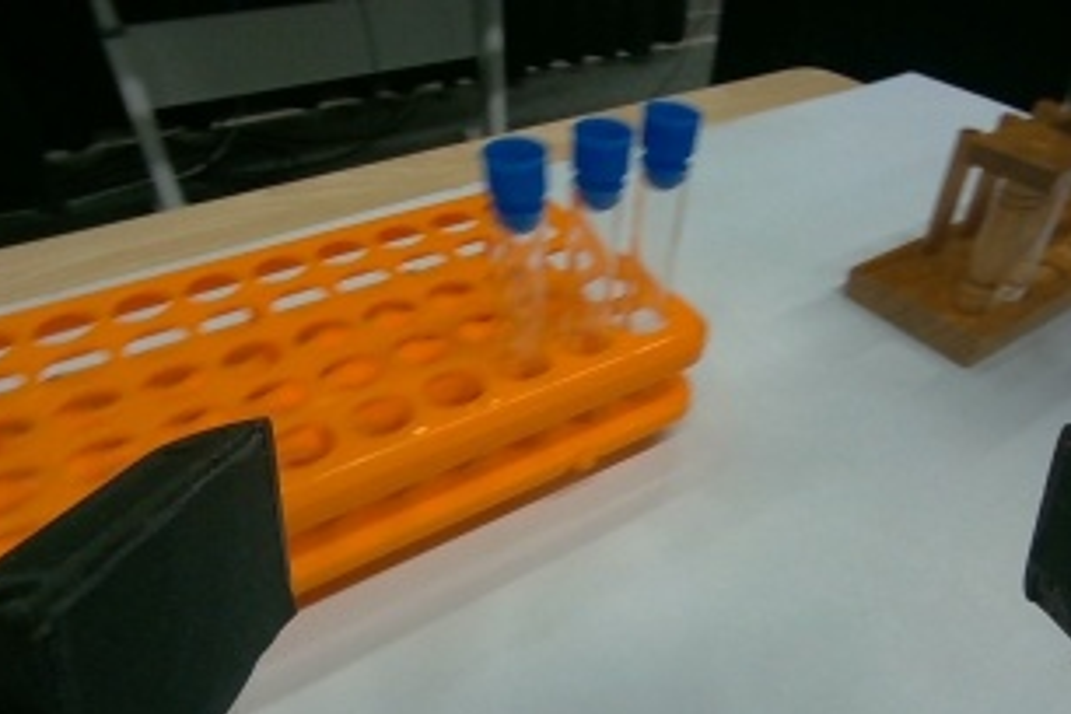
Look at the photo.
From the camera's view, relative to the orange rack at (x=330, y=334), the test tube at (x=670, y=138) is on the right.
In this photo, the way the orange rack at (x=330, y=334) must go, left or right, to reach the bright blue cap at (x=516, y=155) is right.
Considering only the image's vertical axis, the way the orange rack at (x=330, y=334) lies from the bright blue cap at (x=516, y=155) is down.
